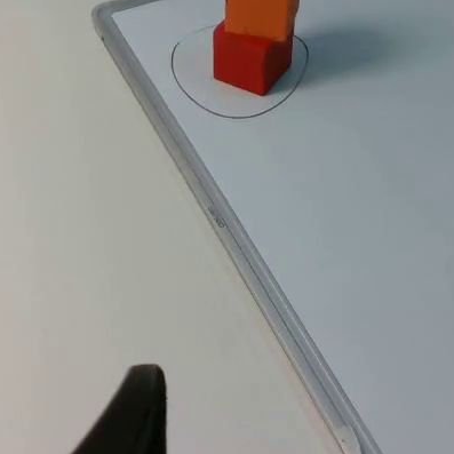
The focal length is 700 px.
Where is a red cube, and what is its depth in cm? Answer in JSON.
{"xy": [249, 63], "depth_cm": 57.4}
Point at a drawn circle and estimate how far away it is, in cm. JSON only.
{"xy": [191, 57], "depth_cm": 63.1}
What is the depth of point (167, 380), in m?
0.428
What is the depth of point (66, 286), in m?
0.474
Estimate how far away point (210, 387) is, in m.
0.424
